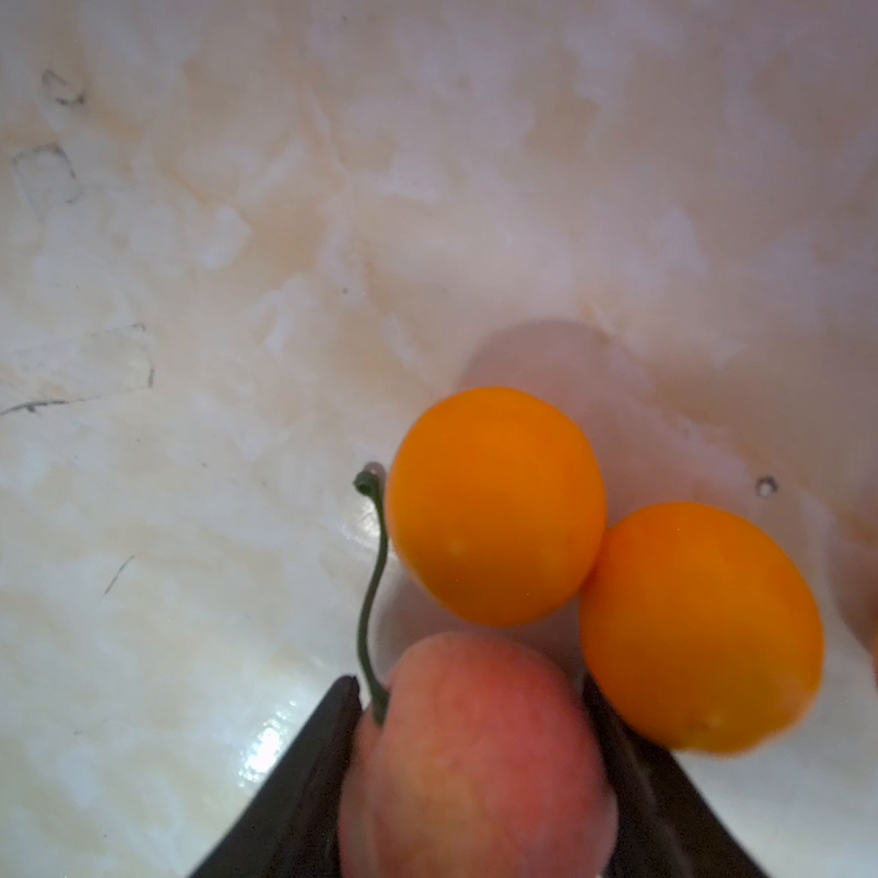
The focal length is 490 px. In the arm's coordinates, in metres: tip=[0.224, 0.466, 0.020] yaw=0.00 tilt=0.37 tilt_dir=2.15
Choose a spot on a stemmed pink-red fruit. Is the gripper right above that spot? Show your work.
Stemmed pink-red fruit: pixel (476, 766)
Going straight down, the gripper lands at: (470, 701)
Error right in the picture ≈ 0.006 m
Error up in the picture ≈ 0.010 m (measured parallel to the ground, though from here the point appears below the landing spot)
Picture right, in the arm's axes = (cos(yaw), sin(yaw)) = (cos(0.00), sin(0.00)) = (1.000, 0.000)
Picture up, in the arm's axes = (-sin(yaw), cos(yaw)) = (0.000, 1.000)
Move = error right * picture right + error up * picture up = 0.006 * (1.000, 0.000) + 0.010 * (0.000, 1.000) = (0.006, 0.010) m
Goal = tip + move = (0.224, 0.466) + (0.006, 0.010) = (0.230, 0.476) m
Length of the move = sqrt(0.006^2 + 0.010^2) = 0.012 m
Lined up (within 0.02 m)? 0.012 < 0.02, so yes
